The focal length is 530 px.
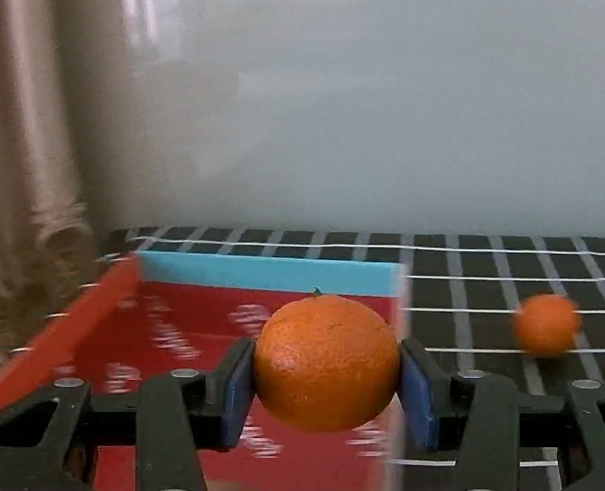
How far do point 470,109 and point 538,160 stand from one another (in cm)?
7.9

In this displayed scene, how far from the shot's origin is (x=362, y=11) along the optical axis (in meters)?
0.429

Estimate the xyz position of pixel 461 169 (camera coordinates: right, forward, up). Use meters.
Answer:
(0.144, 0.461, 0.069)

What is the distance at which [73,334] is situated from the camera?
0.837 ft

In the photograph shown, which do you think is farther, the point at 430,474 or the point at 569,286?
the point at 569,286

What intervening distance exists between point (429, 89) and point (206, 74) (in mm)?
210

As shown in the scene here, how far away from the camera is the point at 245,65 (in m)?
0.471

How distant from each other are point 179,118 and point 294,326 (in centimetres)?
42.3

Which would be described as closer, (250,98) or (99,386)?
(99,386)

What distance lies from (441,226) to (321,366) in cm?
38.9

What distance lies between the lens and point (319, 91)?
46.5cm

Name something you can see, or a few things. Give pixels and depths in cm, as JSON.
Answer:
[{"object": "orange mandarin", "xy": [327, 363], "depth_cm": 12.0}, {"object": "open red box", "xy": [181, 337], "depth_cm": 32.8}]

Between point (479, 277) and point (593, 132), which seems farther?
point (593, 132)

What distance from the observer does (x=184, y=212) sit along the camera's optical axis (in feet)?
1.779

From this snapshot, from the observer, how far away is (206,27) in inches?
18.30

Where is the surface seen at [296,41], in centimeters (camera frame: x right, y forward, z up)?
(-0.6, 45.2, 18.5)

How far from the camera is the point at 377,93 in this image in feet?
1.490

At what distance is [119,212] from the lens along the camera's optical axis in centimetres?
56.1
